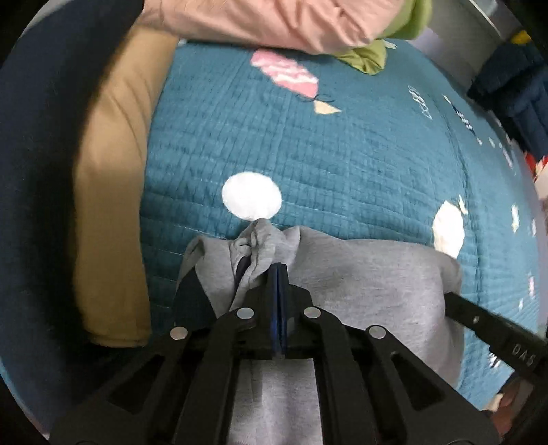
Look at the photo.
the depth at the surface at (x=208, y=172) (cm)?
~14 cm

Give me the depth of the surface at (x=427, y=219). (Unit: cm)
~18 cm

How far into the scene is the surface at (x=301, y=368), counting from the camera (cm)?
~9 cm

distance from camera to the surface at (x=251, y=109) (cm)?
~17 cm

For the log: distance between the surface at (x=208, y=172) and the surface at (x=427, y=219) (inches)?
~9 in

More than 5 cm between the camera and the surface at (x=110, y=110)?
Yes

